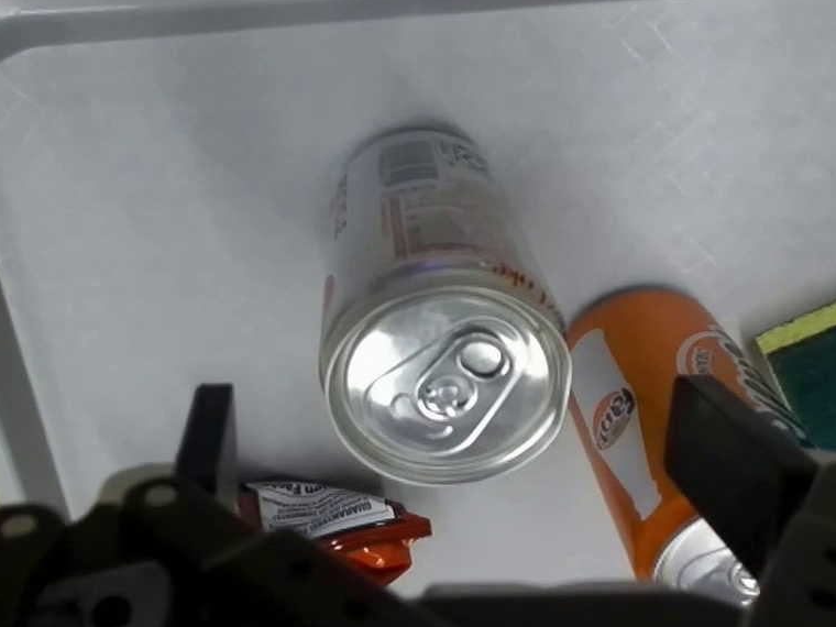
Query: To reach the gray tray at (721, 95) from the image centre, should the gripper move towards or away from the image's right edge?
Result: towards
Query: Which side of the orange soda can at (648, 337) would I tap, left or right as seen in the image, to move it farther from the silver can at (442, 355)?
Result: left
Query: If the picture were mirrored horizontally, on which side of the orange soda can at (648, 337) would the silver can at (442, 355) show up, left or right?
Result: right
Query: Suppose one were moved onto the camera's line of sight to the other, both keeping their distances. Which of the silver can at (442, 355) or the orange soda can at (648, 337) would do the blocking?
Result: the silver can
